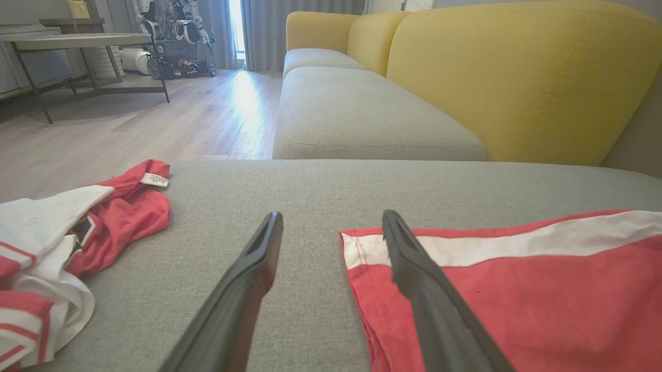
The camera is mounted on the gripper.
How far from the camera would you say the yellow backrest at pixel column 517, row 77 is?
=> about 61.4 cm
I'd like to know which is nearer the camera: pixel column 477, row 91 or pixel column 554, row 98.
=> pixel column 554, row 98
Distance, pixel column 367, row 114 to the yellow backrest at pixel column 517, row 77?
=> about 38.3 cm
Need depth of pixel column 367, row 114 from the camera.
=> about 69.8 cm
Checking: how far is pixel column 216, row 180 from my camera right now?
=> about 36.2 cm
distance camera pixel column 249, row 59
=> about 329.5 cm
